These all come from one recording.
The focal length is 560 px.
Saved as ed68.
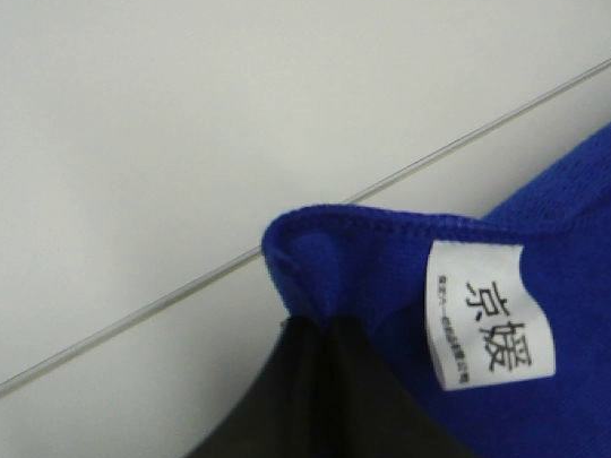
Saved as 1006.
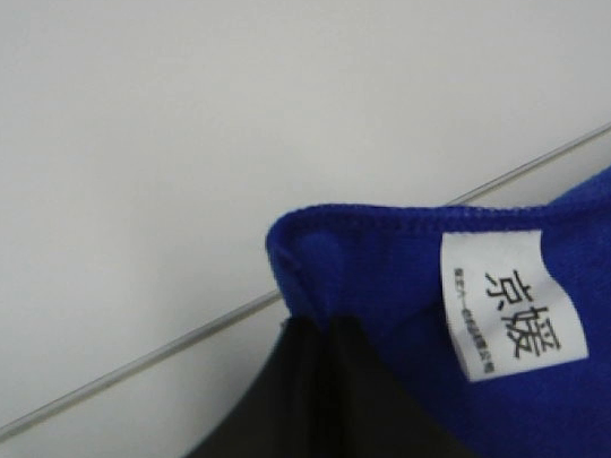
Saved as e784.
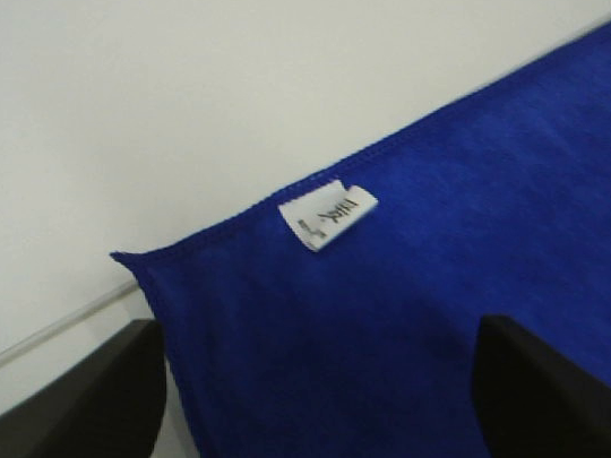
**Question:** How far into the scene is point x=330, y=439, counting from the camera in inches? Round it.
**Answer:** 7 in.

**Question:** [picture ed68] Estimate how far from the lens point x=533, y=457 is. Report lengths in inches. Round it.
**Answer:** 7 in.

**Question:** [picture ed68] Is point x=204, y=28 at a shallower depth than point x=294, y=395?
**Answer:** Nope.

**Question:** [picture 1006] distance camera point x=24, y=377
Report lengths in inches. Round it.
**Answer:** 7 in.

